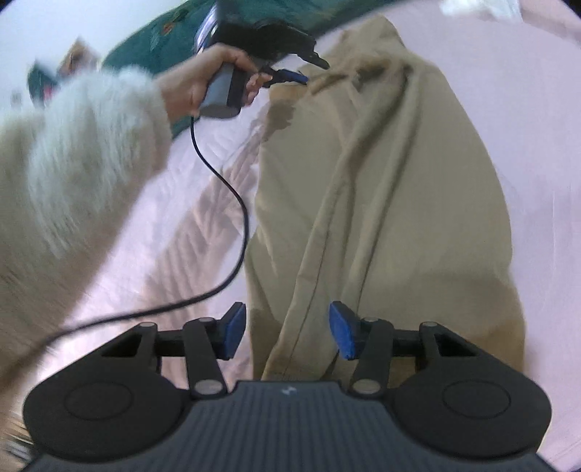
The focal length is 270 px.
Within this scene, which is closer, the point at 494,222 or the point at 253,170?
the point at 494,222

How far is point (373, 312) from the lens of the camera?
0.141m

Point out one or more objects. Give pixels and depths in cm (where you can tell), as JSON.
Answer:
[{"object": "black cable", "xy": [245, 219]}, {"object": "fluffy white sleeve", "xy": [72, 163]}, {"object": "shirt", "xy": [399, 199], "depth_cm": 16.4}]

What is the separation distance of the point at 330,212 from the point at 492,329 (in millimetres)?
129

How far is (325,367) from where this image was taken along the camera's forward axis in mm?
128

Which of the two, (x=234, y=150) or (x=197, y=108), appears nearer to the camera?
(x=197, y=108)

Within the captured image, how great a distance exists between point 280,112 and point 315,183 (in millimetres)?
193

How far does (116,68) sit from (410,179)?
2.871ft

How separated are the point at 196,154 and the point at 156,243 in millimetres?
214

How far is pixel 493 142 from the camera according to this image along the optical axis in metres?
0.148

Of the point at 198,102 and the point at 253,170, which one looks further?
the point at 253,170

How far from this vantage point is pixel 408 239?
148mm

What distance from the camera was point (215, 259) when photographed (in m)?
0.250

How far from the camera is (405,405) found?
4.7 centimetres

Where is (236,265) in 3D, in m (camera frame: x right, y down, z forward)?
(-0.045, 0.022, 0.228)

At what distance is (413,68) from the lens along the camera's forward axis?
0.752 feet

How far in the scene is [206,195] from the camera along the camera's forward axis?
343 millimetres

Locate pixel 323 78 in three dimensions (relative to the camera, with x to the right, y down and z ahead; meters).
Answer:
(0.050, -0.232, 0.336)
